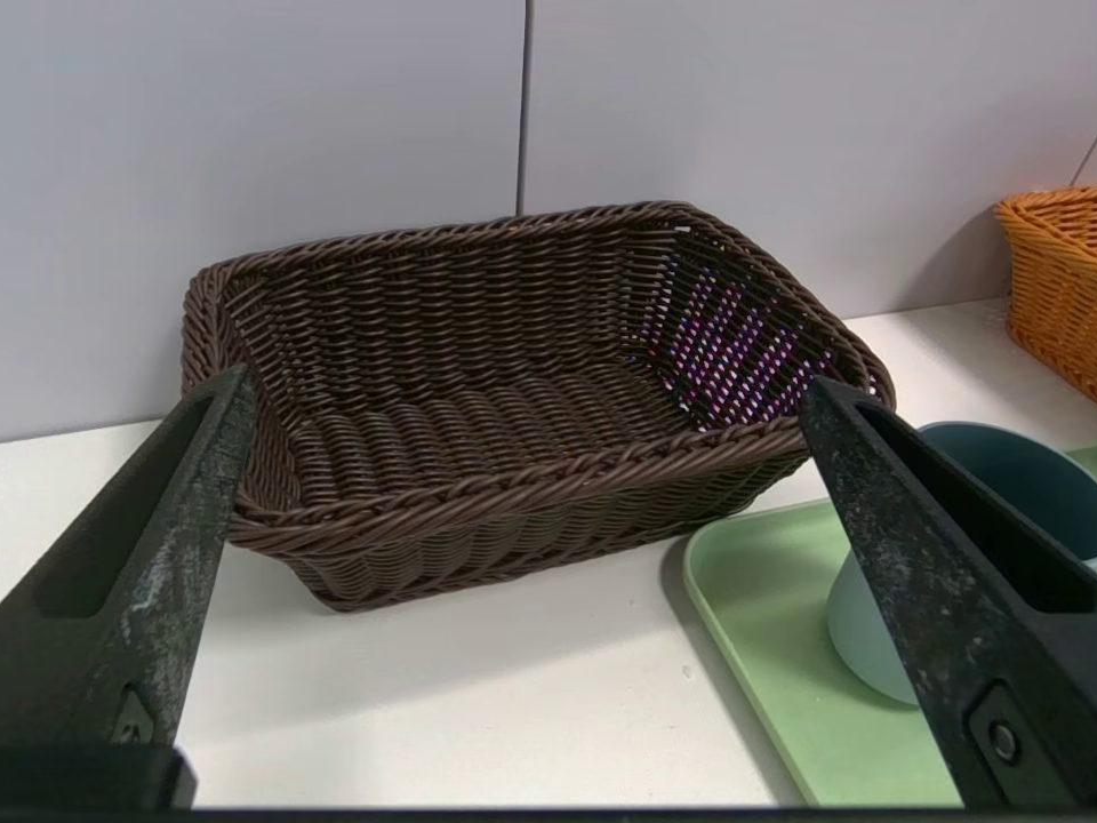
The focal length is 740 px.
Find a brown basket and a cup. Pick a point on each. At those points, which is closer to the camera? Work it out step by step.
Brown basket: pixel (538, 373), depth ≈ 46.1 cm
Cup: pixel (1031, 472), depth ≈ 27.8 cm
Compare the depths: 27.8 < 46.1
Answer: cup
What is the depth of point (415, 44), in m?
0.345
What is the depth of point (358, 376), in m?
0.429
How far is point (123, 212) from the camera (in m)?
0.363
